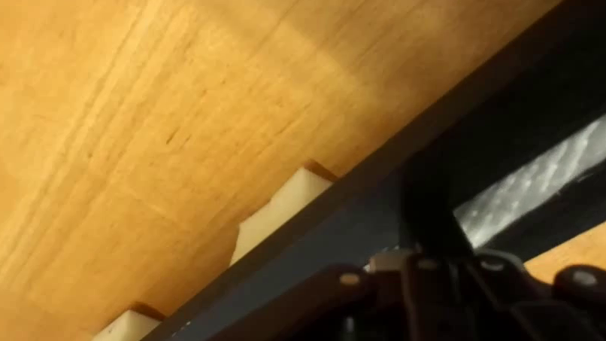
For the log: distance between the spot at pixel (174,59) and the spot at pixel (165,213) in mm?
92 millimetres
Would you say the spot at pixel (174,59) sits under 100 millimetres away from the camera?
no
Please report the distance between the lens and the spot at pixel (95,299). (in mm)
355 millimetres
